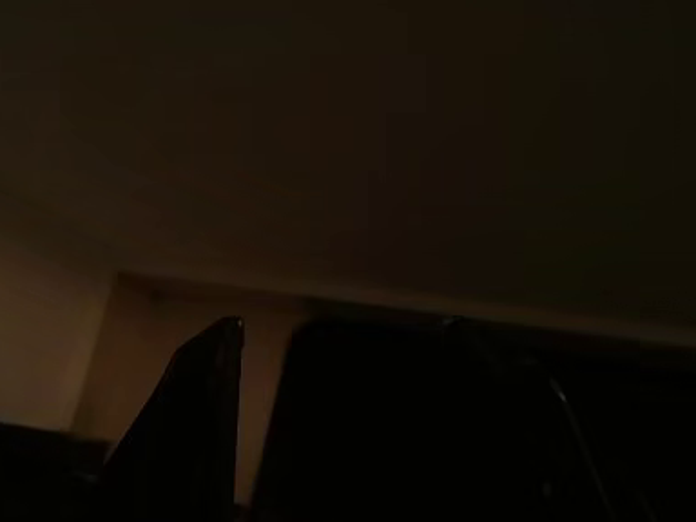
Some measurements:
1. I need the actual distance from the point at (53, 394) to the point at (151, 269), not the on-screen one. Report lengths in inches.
6.4
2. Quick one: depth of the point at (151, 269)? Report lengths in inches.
30.6
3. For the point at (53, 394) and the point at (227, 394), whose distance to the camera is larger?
point at (53, 394)
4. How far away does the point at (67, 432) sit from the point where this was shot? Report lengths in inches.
28.7
